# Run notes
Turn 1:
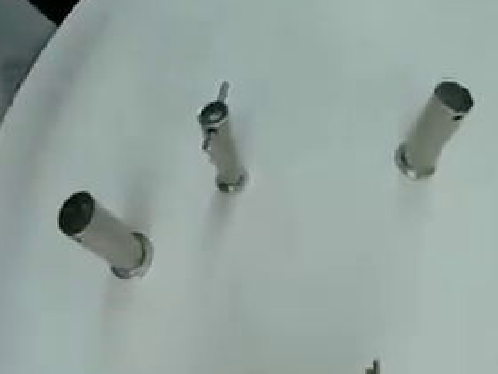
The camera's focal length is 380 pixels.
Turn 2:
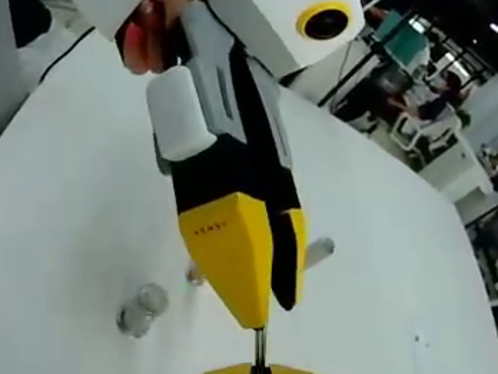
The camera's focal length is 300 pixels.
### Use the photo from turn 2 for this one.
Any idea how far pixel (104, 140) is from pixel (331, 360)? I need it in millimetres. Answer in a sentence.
distance from pixel (104, 140) to pixel (331, 360) is roughly 332 millimeters

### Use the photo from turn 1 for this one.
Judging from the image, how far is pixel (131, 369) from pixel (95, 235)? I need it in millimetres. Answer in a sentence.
distance from pixel (131, 369) to pixel (95, 235) is roughly 81 millimeters

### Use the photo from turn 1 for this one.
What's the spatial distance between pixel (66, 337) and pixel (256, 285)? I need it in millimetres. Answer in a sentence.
The straight-line distance between pixel (66, 337) and pixel (256, 285) is 119 millimeters.

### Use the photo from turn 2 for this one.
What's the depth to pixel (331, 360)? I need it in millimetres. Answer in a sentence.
Pixel (331, 360) is at a depth of 273 millimeters.

